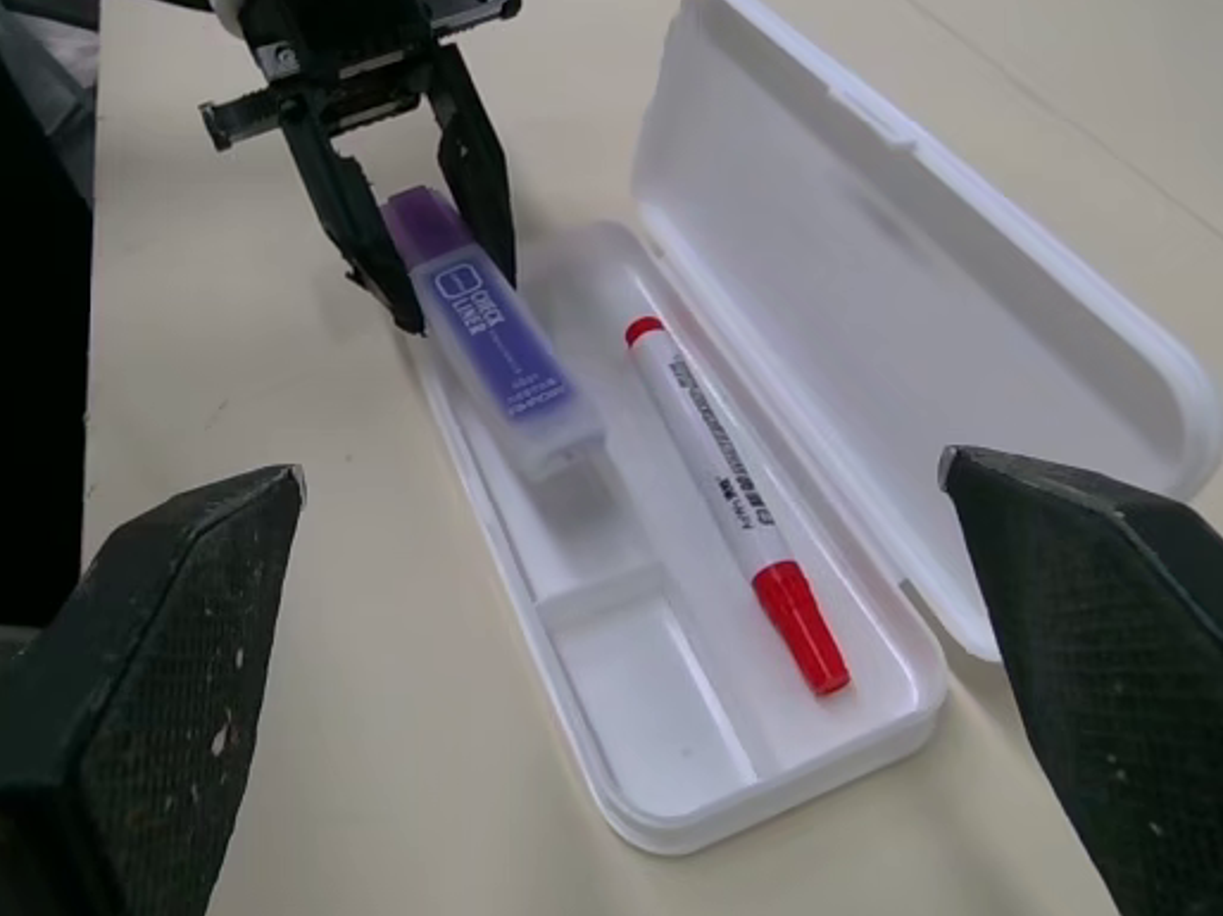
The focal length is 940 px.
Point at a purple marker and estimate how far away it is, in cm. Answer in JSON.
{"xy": [498, 358], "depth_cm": 25.4}
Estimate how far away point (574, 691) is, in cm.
23.5
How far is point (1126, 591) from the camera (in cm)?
7.2
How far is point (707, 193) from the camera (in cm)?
29.3
